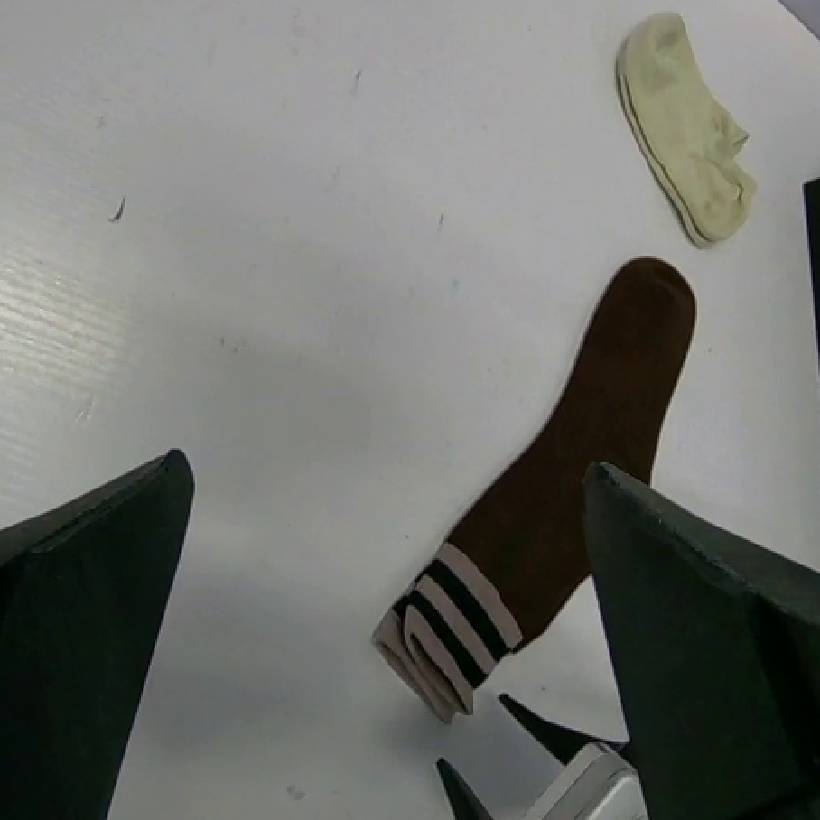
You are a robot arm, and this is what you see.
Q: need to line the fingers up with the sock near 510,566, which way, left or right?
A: Right for the sock near 510,566.
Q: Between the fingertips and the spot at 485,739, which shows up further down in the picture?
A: The spot at 485,739 is further down in the picture.
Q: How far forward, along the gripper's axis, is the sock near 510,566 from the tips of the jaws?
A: Around 95 mm forward.
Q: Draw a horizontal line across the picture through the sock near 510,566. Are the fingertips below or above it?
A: In the picture, the fingertips are above the sock near 510,566.
